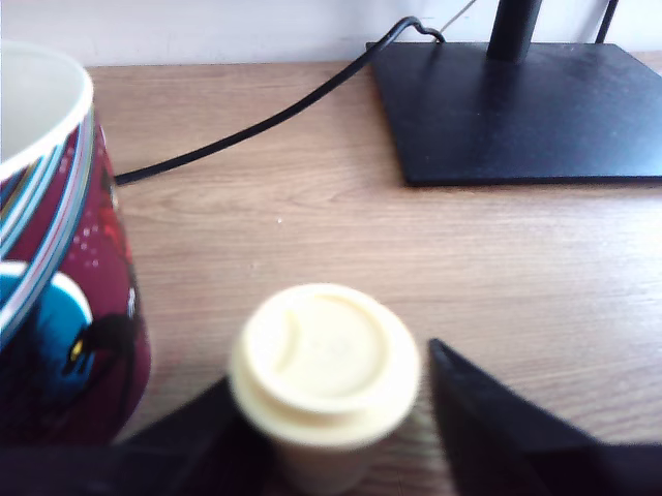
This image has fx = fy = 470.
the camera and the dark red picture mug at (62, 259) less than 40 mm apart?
no
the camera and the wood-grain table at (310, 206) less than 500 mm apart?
yes
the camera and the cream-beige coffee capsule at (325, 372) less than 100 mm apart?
yes
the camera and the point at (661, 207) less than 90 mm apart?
no
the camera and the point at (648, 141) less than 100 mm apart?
no
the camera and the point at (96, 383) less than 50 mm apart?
no
